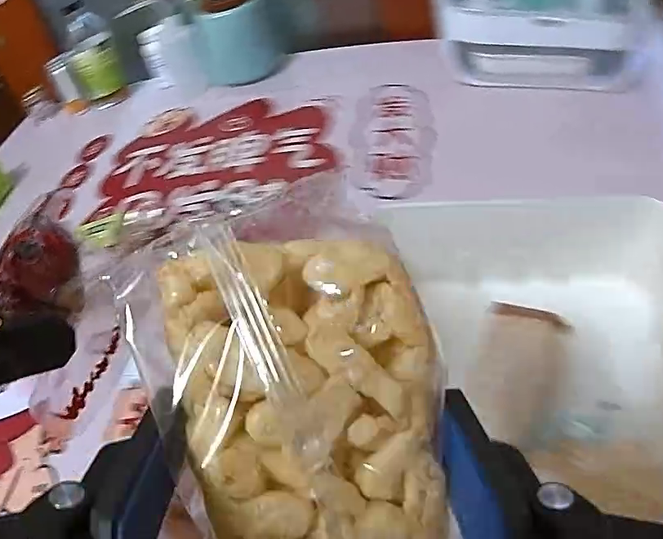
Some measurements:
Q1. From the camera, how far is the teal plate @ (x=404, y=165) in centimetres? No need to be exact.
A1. This photo doesn't show any teal plate.

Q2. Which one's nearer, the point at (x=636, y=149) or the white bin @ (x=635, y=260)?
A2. The closer one is the white bin @ (x=635, y=260).

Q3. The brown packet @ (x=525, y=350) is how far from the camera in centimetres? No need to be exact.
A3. It's roughly 33 cm from the lens.

